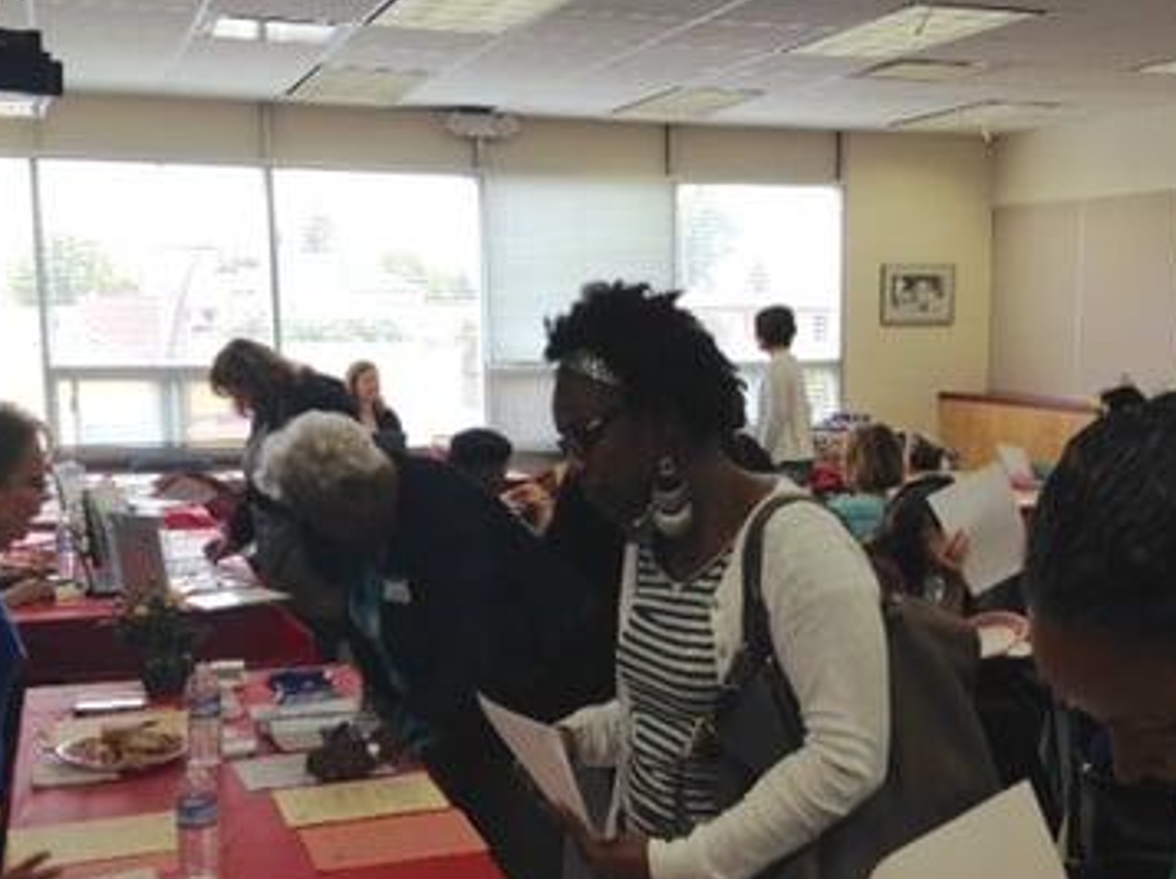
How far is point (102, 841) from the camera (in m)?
2.230
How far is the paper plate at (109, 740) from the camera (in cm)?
266.8
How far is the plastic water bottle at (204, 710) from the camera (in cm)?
273.3
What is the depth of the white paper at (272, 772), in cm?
252.7
